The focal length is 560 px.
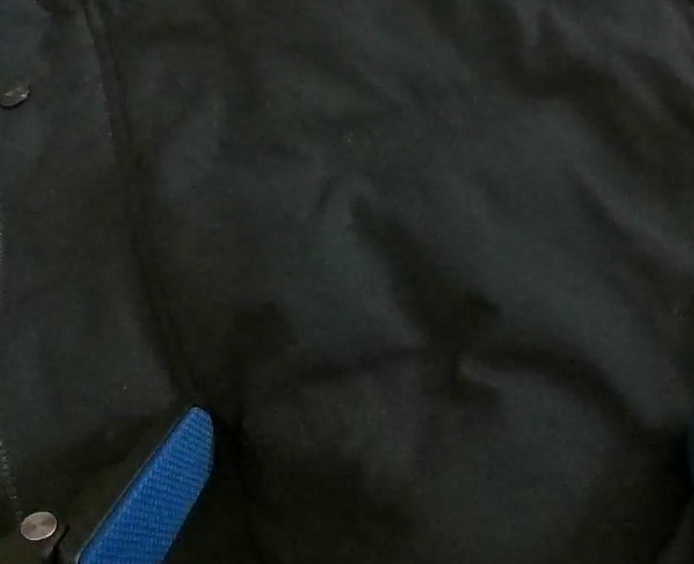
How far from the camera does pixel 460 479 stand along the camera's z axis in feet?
0.335

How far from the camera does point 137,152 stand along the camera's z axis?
6.55 inches

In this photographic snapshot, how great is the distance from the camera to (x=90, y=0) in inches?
8.51

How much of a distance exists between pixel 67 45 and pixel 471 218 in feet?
0.633

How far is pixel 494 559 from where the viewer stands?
9.5cm

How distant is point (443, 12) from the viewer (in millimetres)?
165

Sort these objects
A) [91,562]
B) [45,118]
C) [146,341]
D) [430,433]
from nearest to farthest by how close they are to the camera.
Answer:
1. [91,562]
2. [430,433]
3. [146,341]
4. [45,118]

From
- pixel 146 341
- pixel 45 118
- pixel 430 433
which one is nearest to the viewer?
pixel 430 433

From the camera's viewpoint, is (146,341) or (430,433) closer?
(430,433)

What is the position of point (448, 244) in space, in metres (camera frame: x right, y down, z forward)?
(0.023, -0.008, 0.123)

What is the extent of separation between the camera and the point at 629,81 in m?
0.139

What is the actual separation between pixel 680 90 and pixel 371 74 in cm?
9.3

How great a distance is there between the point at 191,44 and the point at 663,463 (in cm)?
19.6

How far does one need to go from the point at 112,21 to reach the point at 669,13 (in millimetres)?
221

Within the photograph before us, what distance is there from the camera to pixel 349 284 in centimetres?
12.5

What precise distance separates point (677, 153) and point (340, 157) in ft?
0.297

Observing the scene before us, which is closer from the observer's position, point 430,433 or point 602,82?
point 430,433

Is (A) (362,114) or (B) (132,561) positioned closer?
(B) (132,561)

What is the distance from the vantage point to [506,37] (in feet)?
0.508

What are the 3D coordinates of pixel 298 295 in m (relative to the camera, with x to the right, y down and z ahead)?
(-0.011, 0.003, 0.127)

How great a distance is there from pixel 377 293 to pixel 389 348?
13mm

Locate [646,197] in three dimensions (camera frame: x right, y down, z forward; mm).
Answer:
(73, -20, 122)

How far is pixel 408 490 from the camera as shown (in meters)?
0.102
